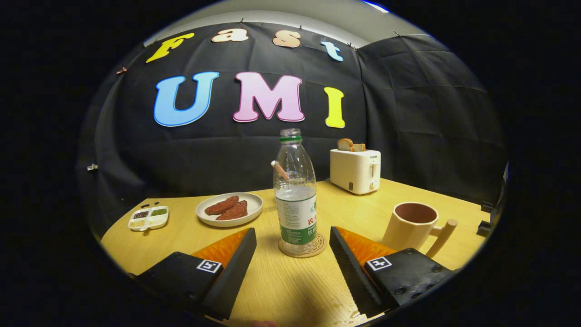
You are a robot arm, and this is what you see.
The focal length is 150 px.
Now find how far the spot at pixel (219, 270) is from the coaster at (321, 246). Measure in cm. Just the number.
21.4

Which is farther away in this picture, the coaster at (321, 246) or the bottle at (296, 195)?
coaster

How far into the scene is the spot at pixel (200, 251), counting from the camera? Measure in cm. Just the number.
8.1

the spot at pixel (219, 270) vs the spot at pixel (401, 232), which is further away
spot at pixel (401, 232)

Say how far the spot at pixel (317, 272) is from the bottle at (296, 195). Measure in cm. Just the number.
14.5

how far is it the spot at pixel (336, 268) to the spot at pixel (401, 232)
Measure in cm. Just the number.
11.6

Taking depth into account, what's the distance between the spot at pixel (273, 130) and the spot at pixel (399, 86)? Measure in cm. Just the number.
98.3

